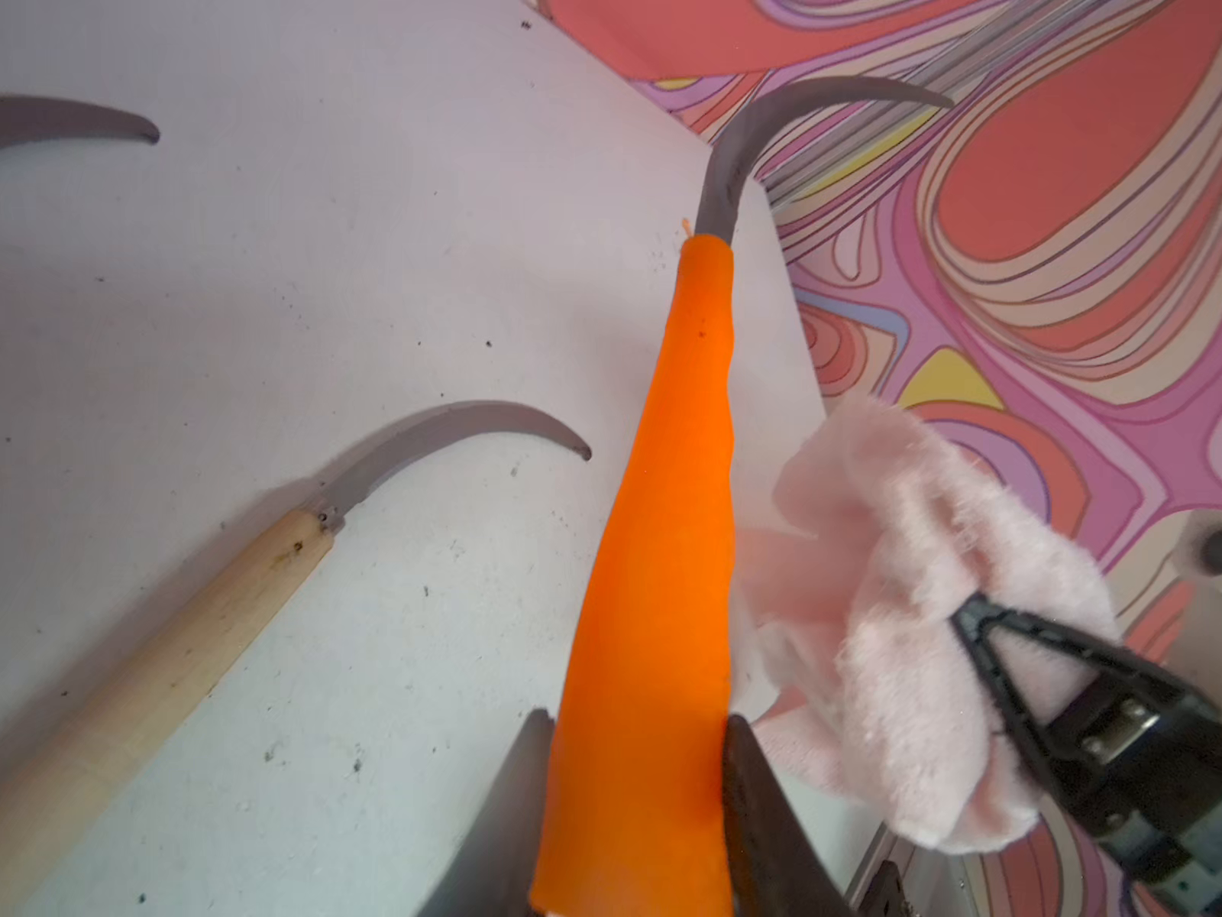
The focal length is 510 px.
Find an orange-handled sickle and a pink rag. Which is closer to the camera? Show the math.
Orange-handled sickle: pixel (635, 857), depth ≈ 7.1 cm
Pink rag: pixel (884, 727), depth ≈ 21.3 cm
Comparison: 7.1 < 21.3
Answer: orange-handled sickle
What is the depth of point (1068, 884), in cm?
54.7
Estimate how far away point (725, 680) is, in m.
0.088
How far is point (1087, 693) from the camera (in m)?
0.216
